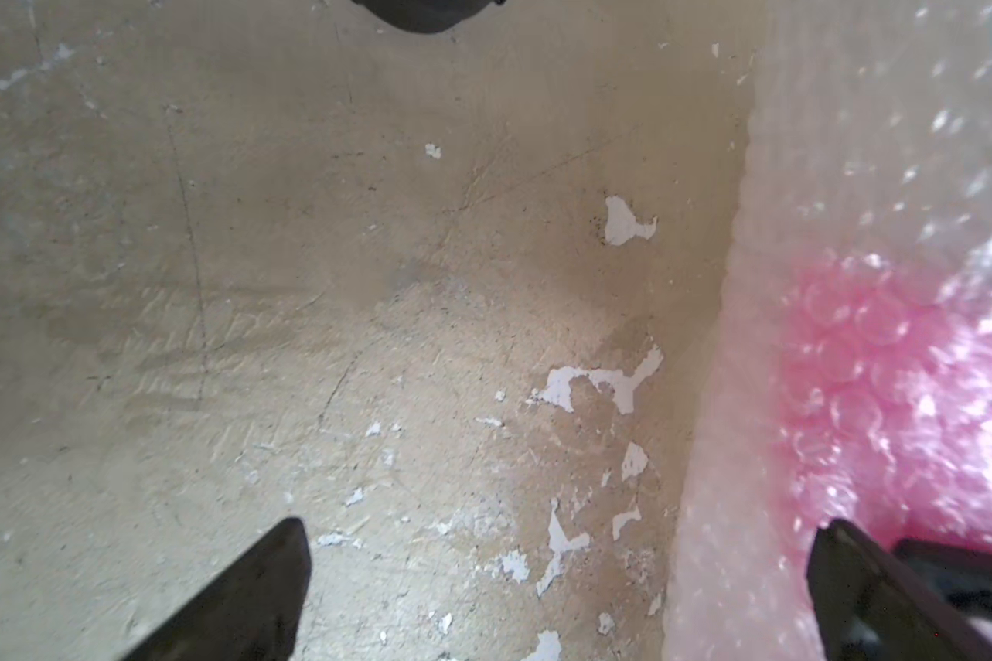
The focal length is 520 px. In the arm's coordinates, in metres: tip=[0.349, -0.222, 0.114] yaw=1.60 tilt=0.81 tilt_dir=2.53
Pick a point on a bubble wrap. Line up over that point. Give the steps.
Bubble wrap: pixel (978, 422)
Where the gripper would land: (412, 454)
Error right in the picture ≈ 0.084 m
Error up in the picture ≈ 0.020 m
Picture right, in the arm's axes = (cos(yaw), sin(yaw)) = (cos(1.60), sin(1.60)) = (-0.029, 1.000)
Picture up, in the arm's axes = (-sin(yaw), cos(yaw)) = (-1.000, -0.029)
Move = error right × picture right + error up × picture up = 0.084 × (-0.029, 1.000) + 0.020 × (-1.000, -0.029) = (-0.022, 0.083) m
Goal = tip + move = (0.349, -0.222) + (-0.022, 0.083) = (0.327, -0.139) m
Length of the move = √((-0.022)² + 0.083²) = 0.086 m
Lined up before the move (within 0.02 m)? 0.086 ≥ 0.02, so no
